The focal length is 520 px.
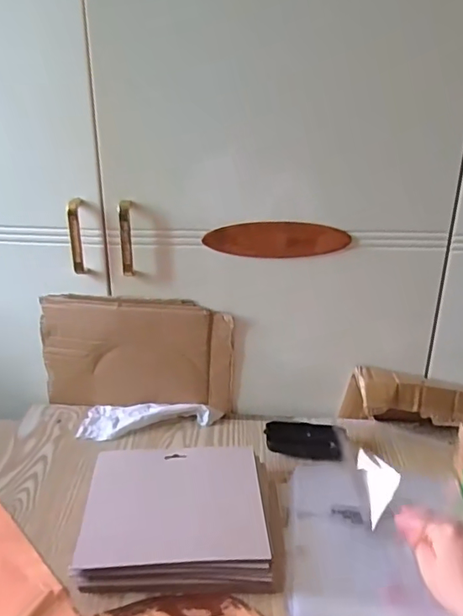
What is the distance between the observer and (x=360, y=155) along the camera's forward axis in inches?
29.39

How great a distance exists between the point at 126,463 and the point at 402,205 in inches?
20.11

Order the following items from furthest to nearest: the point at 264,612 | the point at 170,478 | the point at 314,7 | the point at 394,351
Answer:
the point at 394,351
the point at 314,7
the point at 170,478
the point at 264,612

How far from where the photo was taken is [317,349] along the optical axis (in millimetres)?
808

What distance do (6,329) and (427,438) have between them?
0.830 metres

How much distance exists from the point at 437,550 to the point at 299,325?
0.398m

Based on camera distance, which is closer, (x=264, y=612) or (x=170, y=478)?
(x=264, y=612)

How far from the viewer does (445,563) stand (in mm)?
454

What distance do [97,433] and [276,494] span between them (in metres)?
0.272

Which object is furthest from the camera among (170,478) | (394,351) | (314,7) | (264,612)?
(394,351)

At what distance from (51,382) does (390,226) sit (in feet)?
1.843

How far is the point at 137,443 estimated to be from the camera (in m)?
0.731

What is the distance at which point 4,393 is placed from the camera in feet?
3.498

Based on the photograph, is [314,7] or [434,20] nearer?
[434,20]

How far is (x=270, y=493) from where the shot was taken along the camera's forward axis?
2.079ft

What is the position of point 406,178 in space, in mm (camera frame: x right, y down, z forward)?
(244, -181, 720)

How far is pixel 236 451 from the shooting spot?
2.157 feet

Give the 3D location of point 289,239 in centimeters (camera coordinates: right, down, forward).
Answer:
(7.8, -9.2, 69.1)

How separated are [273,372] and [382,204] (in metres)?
0.302

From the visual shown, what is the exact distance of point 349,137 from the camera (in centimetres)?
74.5

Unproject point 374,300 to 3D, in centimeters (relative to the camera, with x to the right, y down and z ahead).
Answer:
(21.3, -1.2, 77.2)

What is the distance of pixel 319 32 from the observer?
2.322 ft

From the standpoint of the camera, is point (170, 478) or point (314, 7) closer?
point (170, 478)
